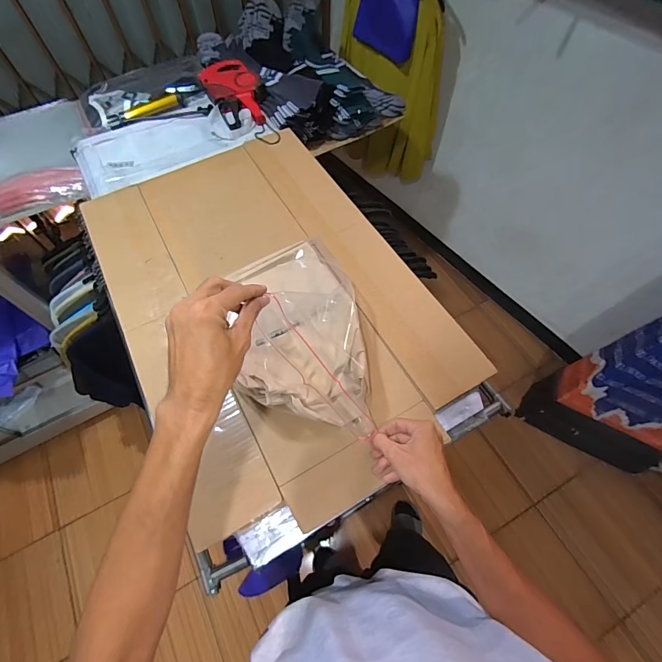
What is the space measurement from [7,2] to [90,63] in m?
0.296

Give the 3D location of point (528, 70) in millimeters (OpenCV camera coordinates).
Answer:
(685, -906, 1277)

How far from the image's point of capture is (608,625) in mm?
1201

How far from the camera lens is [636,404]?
4.095 feet

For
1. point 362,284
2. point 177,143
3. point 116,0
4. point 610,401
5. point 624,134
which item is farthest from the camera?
point 116,0

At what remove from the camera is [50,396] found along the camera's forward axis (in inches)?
57.98

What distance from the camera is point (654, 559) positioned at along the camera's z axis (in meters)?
1.293

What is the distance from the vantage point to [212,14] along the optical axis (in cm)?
172.0

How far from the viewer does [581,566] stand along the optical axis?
127.6 centimetres

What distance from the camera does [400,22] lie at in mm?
1251

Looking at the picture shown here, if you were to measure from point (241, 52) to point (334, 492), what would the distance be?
124.9cm

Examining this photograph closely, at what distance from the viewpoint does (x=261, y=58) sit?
3.628 feet

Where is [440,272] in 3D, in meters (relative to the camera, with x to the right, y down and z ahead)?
(0.565, -0.304, 1.902)

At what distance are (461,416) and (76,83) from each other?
2.125 m

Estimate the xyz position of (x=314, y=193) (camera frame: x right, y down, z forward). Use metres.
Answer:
(-0.034, -0.288, 0.771)

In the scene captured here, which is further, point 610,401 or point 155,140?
point 610,401

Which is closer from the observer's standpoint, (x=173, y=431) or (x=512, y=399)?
(x=173, y=431)

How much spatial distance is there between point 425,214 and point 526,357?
84.2 cm

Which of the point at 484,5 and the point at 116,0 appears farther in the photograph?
the point at 116,0

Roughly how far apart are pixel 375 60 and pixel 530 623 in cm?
175.3

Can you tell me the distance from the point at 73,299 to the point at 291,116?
2.461 feet

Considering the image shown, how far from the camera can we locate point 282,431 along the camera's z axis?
1.810 ft

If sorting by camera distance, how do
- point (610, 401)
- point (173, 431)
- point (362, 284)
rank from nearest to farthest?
1. point (173, 431)
2. point (362, 284)
3. point (610, 401)
